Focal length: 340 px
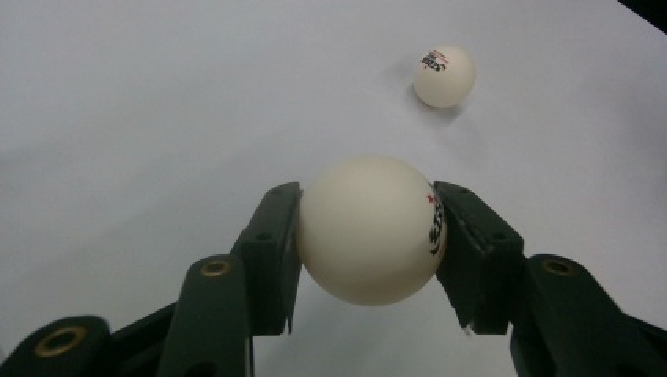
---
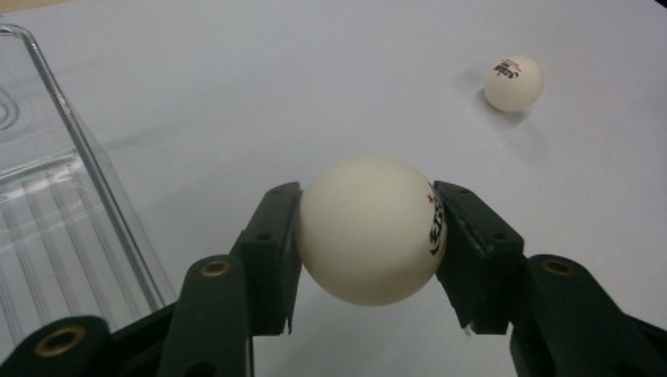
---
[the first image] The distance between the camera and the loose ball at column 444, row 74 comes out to 0.21 m.
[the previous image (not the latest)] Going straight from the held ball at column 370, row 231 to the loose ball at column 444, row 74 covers 0.18 m.
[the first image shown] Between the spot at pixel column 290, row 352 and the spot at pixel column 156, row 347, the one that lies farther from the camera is the spot at pixel column 290, row 352.
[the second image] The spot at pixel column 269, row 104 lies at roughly 0.22 m from the camera.
